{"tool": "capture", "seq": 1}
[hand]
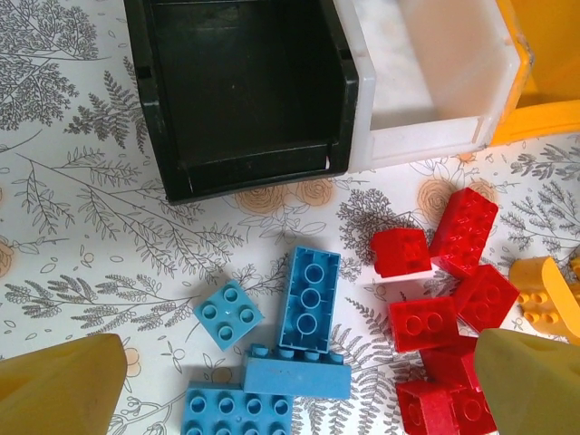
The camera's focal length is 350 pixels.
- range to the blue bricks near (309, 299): 23 cm.
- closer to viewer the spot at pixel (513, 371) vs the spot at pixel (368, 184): The spot at pixel (513, 371).
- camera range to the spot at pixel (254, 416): 21 cm.
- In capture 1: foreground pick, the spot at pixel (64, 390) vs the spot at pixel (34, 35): The spot at pixel (64, 390).
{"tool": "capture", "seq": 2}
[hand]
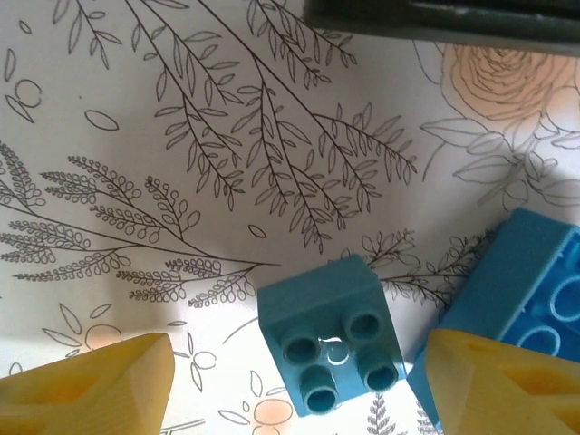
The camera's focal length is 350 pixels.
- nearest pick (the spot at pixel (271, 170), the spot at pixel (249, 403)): The spot at pixel (271, 170).
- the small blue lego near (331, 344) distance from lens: 9 cm.
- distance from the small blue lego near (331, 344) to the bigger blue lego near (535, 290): 6 cm.
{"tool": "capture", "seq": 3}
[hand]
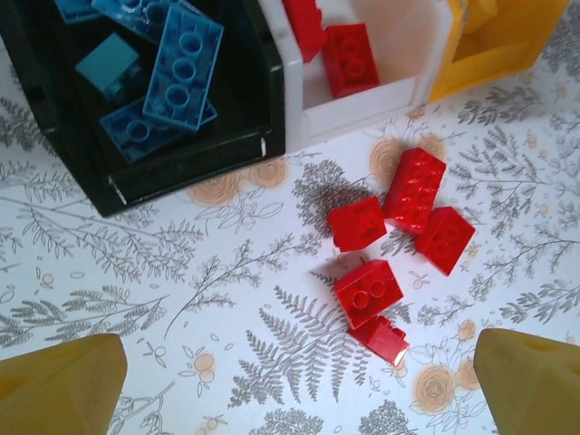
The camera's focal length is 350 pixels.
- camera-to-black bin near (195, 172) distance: 21 cm.
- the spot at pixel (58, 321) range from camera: 22 cm.
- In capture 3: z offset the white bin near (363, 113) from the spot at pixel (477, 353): 16 cm.
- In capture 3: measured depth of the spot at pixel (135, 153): 22 cm.
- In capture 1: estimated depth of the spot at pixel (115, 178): 24 cm.
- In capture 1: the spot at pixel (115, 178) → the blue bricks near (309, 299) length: 15 cm.
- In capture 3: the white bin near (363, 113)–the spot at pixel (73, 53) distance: 19 cm.
